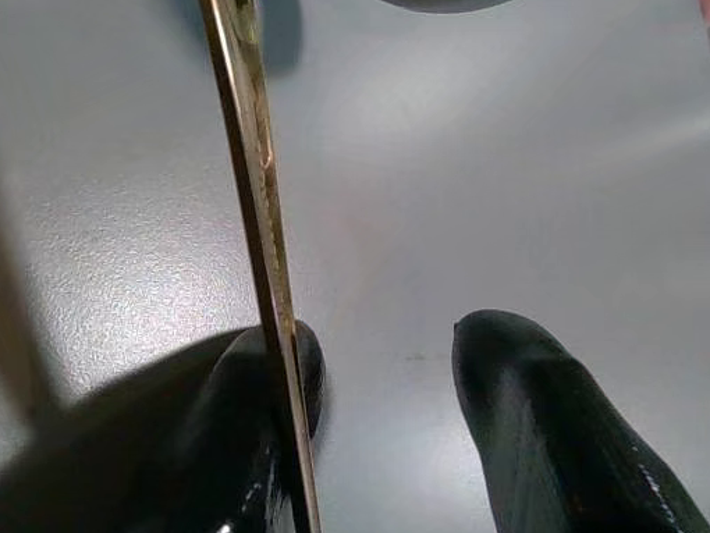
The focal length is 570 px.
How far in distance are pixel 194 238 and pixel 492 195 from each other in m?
0.103

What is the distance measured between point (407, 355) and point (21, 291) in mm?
79

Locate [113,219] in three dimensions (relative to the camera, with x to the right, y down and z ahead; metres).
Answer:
(-0.038, -0.007, 0.087)

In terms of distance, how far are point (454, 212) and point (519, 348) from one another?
0.077 metres

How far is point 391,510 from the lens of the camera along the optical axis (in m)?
0.114

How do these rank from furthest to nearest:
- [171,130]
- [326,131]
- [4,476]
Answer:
[326,131] > [171,130] > [4,476]

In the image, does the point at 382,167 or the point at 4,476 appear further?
the point at 382,167

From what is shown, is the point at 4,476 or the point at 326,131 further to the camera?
the point at 326,131

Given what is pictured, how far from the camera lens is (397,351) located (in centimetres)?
12.6

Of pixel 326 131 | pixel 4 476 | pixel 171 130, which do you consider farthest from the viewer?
pixel 326 131

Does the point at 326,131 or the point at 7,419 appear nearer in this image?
the point at 7,419

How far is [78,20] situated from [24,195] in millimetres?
31

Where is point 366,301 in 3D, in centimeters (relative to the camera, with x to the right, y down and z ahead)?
(0.3, 0.8, 12.3)

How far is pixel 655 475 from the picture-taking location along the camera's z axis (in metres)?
0.061

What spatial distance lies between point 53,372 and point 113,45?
2.09 inches

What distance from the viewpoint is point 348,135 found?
129 mm

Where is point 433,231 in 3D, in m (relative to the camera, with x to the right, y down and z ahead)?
(0.020, -0.009, 0.145)

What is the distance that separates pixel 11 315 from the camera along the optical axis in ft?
0.246

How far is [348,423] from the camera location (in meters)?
0.112

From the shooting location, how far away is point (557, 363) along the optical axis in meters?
0.079

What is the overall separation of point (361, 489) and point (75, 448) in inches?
2.21

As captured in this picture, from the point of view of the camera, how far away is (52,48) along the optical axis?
0.084 metres

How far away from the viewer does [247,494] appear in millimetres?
61
